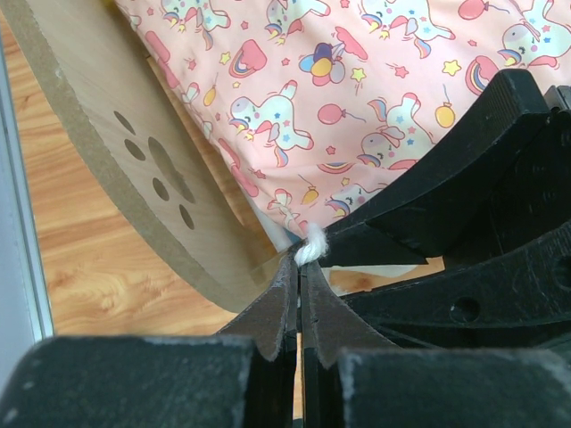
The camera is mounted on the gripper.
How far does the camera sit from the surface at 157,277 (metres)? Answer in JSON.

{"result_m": 0.430}

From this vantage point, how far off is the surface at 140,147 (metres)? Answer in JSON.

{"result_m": 0.219}

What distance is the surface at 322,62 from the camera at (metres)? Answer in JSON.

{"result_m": 0.262}

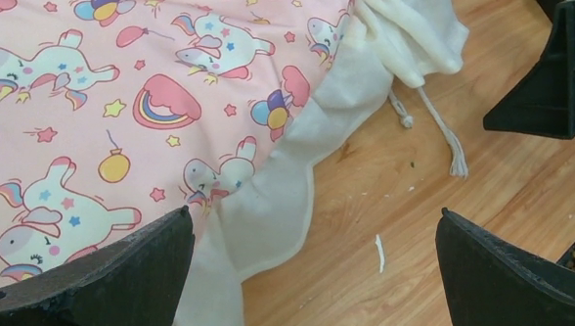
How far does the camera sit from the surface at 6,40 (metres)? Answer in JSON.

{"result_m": 0.231}

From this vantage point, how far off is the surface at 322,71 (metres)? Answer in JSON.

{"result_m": 0.260}

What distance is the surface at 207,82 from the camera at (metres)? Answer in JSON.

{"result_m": 0.232}

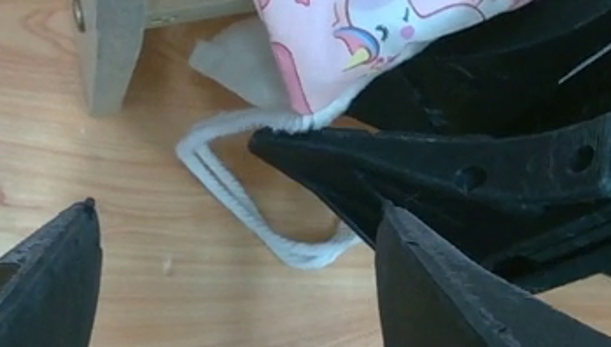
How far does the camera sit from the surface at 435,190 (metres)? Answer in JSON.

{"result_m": 0.226}

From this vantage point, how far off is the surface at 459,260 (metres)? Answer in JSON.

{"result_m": 0.117}

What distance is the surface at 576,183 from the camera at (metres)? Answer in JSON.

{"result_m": 0.193}

